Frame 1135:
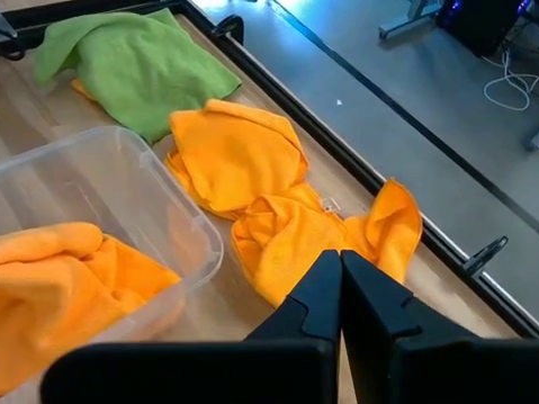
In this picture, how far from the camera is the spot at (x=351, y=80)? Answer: The scene depth at the spot at (x=351, y=80) is 84.9 in.
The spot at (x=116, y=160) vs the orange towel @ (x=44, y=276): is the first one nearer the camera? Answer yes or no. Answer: no
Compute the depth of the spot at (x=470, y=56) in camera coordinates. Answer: Relative to the camera, the spot at (x=470, y=56) sits at a depth of 99.1 in.
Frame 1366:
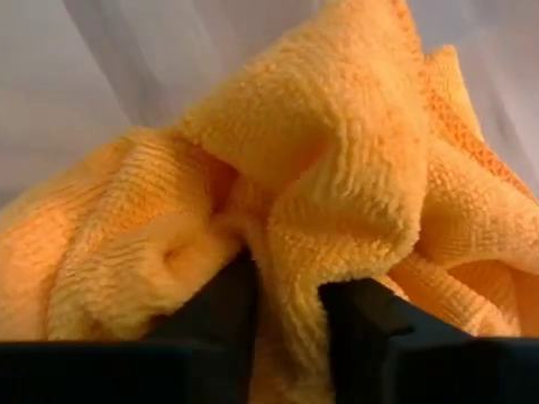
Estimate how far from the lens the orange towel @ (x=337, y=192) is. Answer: The depth of the orange towel @ (x=337, y=192) is 2.9 in.
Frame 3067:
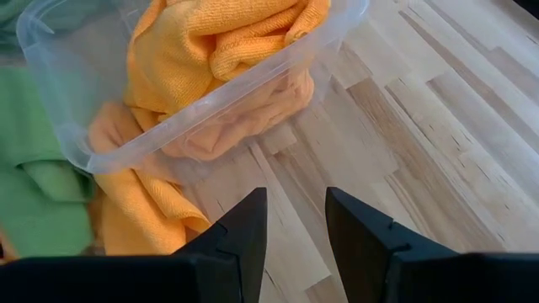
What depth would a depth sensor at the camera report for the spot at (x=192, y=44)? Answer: Along the camera's viewing axis, the spot at (x=192, y=44) is 8.3 in out.
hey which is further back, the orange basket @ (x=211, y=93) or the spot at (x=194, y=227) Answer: Depth comparison of the orange basket @ (x=211, y=93) and the spot at (x=194, y=227): the farther is the spot at (x=194, y=227).
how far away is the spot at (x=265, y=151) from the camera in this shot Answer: Relative to the camera, the spot at (x=265, y=151) sits at a depth of 13.1 in.
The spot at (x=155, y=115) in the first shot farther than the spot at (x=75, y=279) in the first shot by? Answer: The spot at (x=155, y=115) in the first shot sits deeper in the scene than the spot at (x=75, y=279) in the first shot, by 8.7 in.
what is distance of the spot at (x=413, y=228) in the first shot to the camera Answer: In camera coordinates, the spot at (x=413, y=228) in the first shot has a depth of 19.4 in.
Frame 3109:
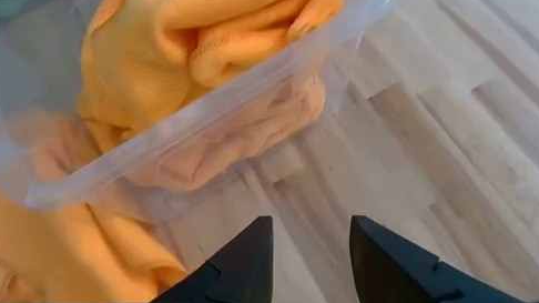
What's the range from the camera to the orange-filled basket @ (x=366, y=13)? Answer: The orange-filled basket @ (x=366, y=13) has a depth from the camera of 8.3 in.
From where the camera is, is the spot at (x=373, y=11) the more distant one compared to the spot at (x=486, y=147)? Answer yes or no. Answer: no
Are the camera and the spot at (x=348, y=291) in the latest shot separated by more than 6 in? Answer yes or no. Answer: yes
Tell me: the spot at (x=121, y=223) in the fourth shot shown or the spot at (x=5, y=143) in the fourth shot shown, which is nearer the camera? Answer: Measured from the camera, the closer of the spot at (x=121, y=223) in the fourth shot shown and the spot at (x=5, y=143) in the fourth shot shown is the spot at (x=5, y=143) in the fourth shot shown.
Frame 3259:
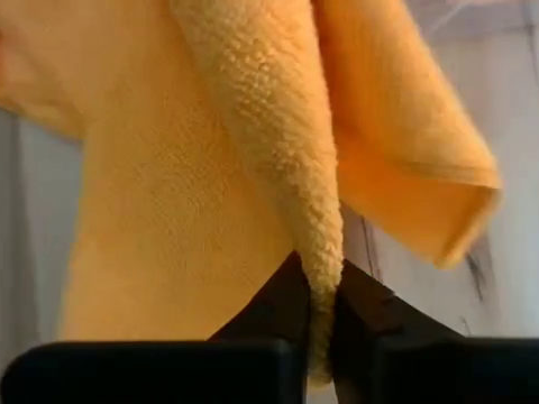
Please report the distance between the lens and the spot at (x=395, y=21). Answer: Seen from the camera, the spot at (x=395, y=21) lies at a depth of 3.2 in.
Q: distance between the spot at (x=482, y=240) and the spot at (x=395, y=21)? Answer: The spot at (x=482, y=240) and the spot at (x=395, y=21) are 4.1 in apart.
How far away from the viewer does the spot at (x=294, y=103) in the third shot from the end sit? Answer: The scene depth at the spot at (x=294, y=103) in the third shot from the end is 12.6 in.
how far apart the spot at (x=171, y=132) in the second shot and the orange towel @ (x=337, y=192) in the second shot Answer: Between the spot at (x=171, y=132) in the second shot and the orange towel @ (x=337, y=192) in the second shot, the distance is 1.8 in.
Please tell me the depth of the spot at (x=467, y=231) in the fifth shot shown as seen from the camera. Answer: The spot at (x=467, y=231) in the fifth shot shown has a depth from the camera of 3.6 in.
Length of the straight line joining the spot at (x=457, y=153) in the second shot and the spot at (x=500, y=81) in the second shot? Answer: Taking depth into account, the spot at (x=457, y=153) in the second shot and the spot at (x=500, y=81) in the second shot are 2.8 in apart.
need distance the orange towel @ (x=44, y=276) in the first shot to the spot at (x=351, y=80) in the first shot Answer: The spot at (x=351, y=80) in the first shot lies at a distance from the orange towel @ (x=44, y=276) in the first shot of about 82.8 in.
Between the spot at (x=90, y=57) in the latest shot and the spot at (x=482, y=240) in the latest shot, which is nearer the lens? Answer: Of the spot at (x=482, y=240) in the latest shot and the spot at (x=90, y=57) in the latest shot, nearest the camera position is the spot at (x=90, y=57) in the latest shot.
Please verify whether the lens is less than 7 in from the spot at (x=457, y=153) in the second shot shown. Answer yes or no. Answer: yes
